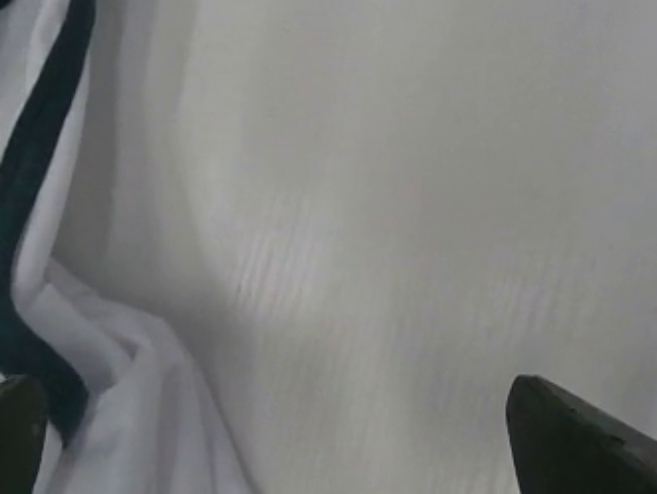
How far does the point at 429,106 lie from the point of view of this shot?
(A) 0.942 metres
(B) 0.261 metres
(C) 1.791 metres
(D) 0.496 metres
(B)
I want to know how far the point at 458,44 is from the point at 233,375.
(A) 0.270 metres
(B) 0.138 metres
(B)
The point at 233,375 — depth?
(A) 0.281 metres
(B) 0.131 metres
(A)
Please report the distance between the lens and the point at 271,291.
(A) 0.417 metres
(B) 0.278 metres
(B)
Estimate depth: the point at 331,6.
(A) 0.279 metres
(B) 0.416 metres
(A)
